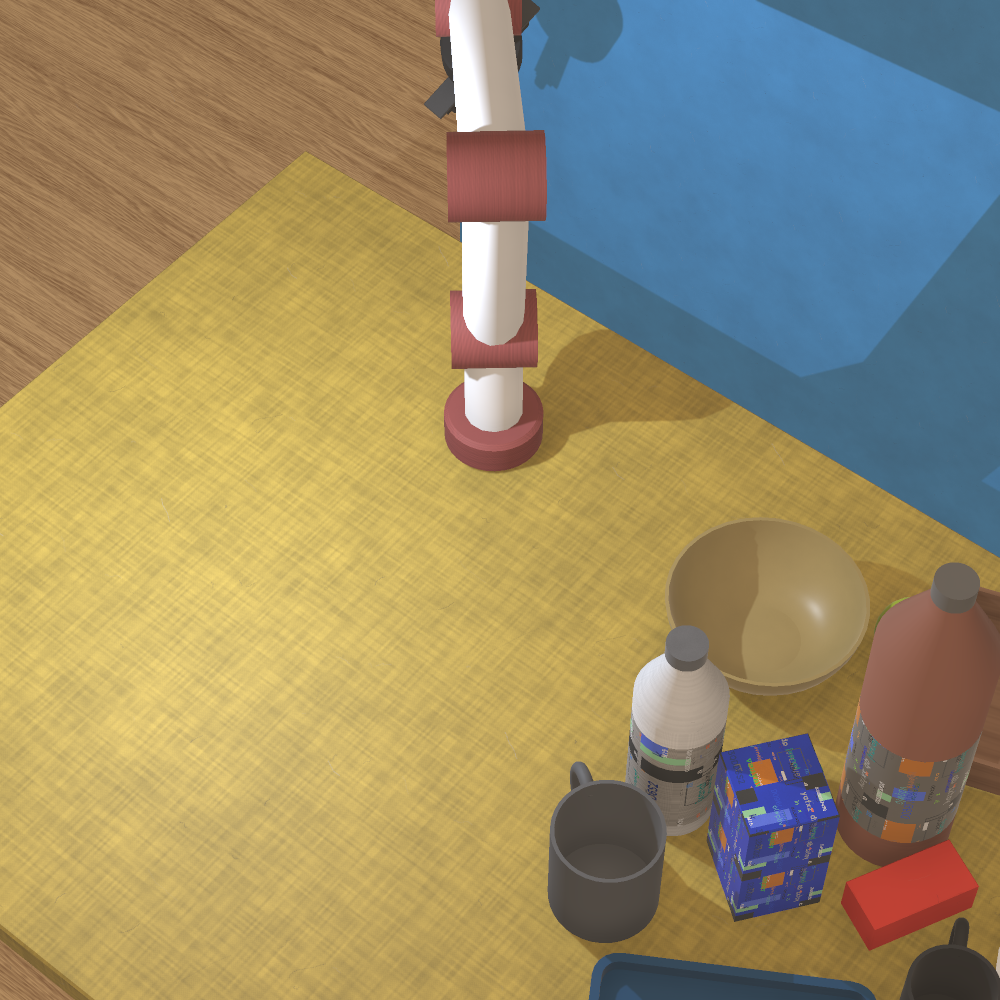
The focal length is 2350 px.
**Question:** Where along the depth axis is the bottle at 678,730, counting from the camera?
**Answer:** 1.65 m.

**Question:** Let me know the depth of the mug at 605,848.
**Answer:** 1.76 m.

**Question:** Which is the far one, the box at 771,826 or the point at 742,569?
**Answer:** The point at 742,569.

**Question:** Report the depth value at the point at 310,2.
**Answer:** 3.25 m.

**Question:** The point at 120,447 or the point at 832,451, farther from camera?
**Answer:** The point at 832,451.

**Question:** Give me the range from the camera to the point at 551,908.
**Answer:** 1.73 m.

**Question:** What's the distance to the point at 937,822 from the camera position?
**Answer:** 1.71 m.

